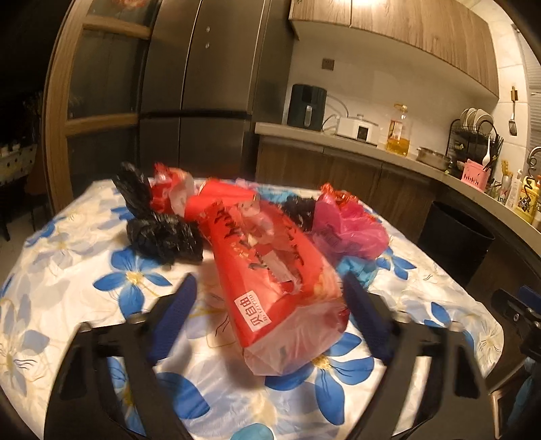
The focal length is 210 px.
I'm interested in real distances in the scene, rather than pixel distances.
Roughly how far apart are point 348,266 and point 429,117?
163.0 cm

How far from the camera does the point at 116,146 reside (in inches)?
37.66

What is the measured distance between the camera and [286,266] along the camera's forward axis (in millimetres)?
128

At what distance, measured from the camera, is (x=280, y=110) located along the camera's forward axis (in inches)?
51.31

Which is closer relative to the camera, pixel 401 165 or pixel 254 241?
pixel 254 241

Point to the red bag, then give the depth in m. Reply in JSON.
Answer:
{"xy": [270, 270], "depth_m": 0.124}

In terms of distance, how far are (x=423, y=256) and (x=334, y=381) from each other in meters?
0.340

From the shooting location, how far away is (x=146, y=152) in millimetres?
1038

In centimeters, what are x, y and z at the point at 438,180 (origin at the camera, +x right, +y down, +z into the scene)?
(86.1, -20.8, 79.5)

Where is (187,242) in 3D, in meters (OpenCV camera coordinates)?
(-0.090, 0.023, 0.217)

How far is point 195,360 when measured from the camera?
0.121 meters

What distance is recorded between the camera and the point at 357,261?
227 mm

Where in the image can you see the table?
(84, 288)

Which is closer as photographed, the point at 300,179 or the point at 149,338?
the point at 149,338

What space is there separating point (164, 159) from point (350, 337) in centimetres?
116.4

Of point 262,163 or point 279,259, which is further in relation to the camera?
point 262,163

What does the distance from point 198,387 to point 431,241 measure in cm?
54.7

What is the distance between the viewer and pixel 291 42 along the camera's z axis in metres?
1.061

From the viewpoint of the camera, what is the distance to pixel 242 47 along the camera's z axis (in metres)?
0.684
